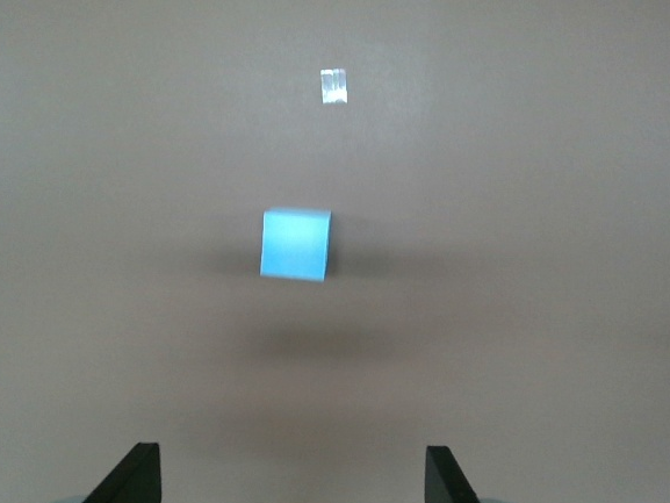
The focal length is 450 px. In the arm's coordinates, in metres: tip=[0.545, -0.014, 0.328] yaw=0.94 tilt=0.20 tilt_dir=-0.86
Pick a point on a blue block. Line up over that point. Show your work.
Blue block: at (294, 232)
Where the gripper would land: (324, 267)
Offset right in the image ≈ -0.028 m
Offset up in the image ≈ 0.034 m
Image right, in the arm's axes = (cos(yaw), sin(yaw)) = (cos(0.94), sin(0.94)) = (0.590, 0.808)
Image up, in the arm's axes = (-sin(yaw), cos(yaw)) = (-0.808, 0.590)
Move = offset right × image right + offset up × image up = -0.028 × (0.590, 0.808) + 0.034 × (-0.808, 0.590) = (-0.044, -0.003) m
New position = tip + move = (0.545, -0.014) + (-0.044, -0.003) = (0.501, -0.017) m
Distance to move = √((-0.044)² + (-0.003)²) = 0.044 m
Lined up to begin with (within 0.02 m)? 0.044 ≥ 0.02, so no
